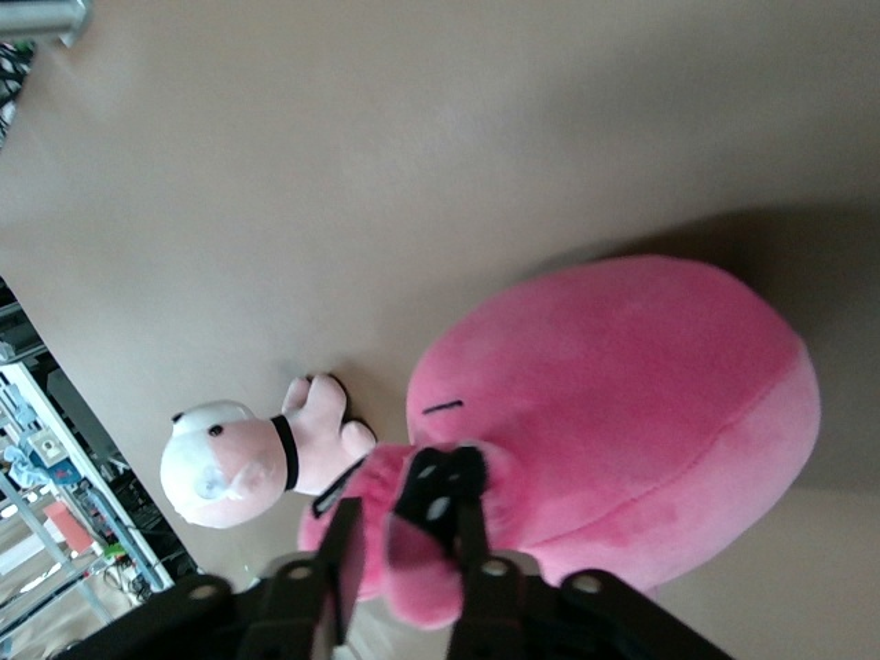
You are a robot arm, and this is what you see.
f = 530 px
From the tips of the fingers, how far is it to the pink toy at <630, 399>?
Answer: 8.5 cm
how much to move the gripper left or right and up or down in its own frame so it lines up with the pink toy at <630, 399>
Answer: 7.5 cm right / 3.5 cm up
